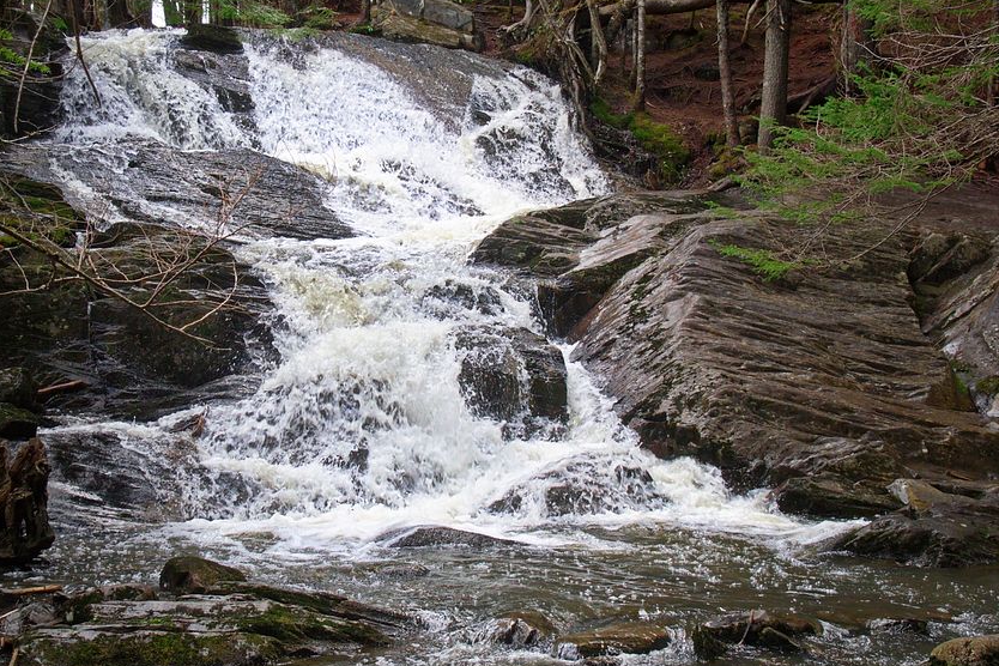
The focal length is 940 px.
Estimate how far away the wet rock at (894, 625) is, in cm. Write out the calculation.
Edge pixels: (867, 625), (928, 626)
Physical size ≈ 38.3 cm
Apparent size = √((928 − 867)² + (626 − 625)²) = 61 px
Depth = focal length × physical size / apparent size = 940 × 38.3 / 61 = 590.2 cm
